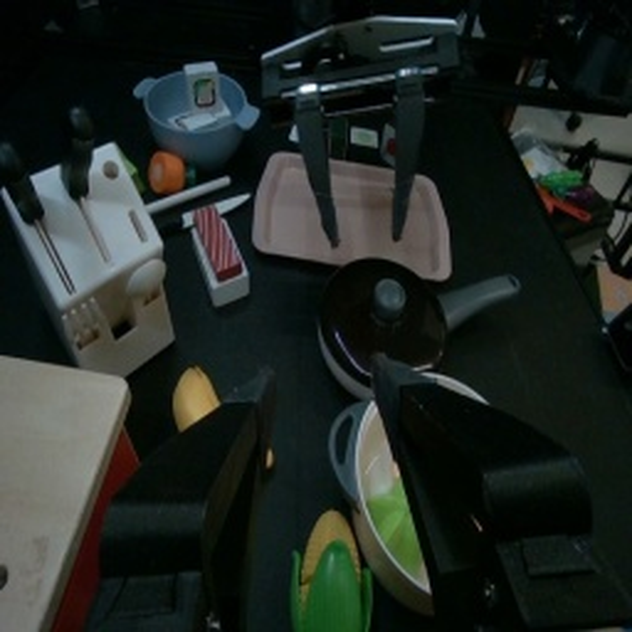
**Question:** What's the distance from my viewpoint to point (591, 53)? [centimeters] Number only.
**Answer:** 66.2

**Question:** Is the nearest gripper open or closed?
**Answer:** The nearest gripper is open, with a gap between its two black fingers.

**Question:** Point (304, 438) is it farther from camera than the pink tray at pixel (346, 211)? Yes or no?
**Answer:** No

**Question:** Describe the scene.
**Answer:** A dark tabletop holds kitchen items and play food, including a white knife block, a pink tray, a lidded pan with a grey handle, a blue bowl and an ear of corn. Black gripper fingers reach in from the bottom, and another two-fingered gripper hangs over the tray at the top.

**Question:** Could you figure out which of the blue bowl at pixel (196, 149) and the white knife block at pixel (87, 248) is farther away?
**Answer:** blue bowl

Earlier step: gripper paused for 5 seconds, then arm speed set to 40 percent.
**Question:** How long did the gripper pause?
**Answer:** The gripper paused for 5 seconds.

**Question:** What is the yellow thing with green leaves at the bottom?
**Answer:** It is a toy-like ear of corn in a green husk.

